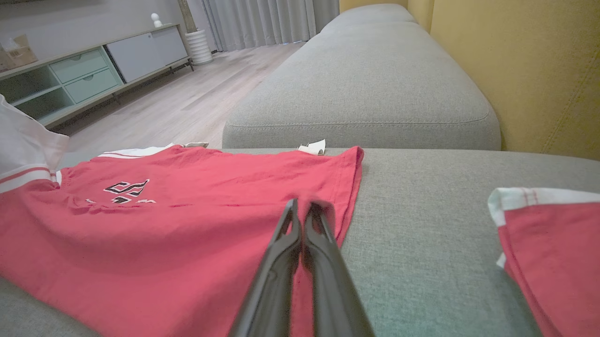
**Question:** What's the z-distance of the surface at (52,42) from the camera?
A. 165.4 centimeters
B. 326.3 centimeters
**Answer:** A

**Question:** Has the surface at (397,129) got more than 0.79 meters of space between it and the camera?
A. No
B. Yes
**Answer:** A

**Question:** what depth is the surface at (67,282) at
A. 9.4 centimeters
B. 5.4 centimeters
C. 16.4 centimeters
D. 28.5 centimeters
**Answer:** C

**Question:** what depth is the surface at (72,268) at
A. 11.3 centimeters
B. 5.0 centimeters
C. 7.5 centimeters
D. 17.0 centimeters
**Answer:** D

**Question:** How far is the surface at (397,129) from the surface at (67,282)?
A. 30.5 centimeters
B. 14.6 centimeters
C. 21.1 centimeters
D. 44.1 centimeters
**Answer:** D

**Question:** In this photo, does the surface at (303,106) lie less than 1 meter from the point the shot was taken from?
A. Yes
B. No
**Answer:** A

